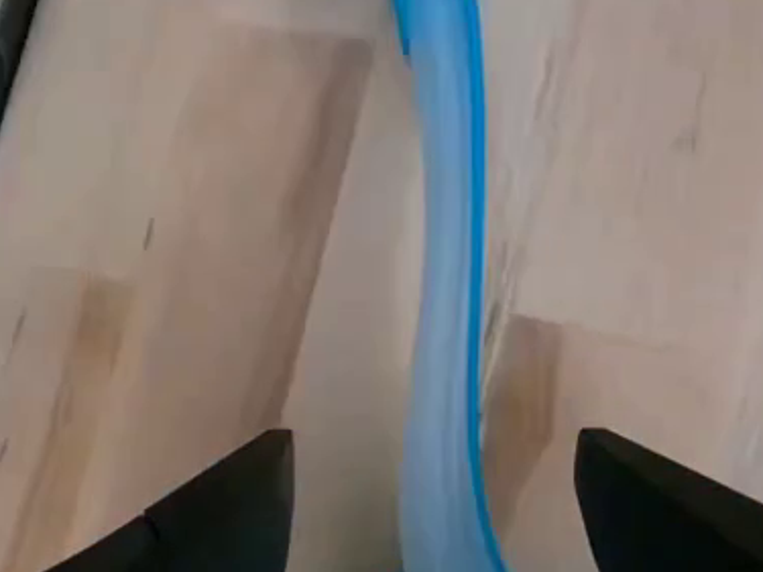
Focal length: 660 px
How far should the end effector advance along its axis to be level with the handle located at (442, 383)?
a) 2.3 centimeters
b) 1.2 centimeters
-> a
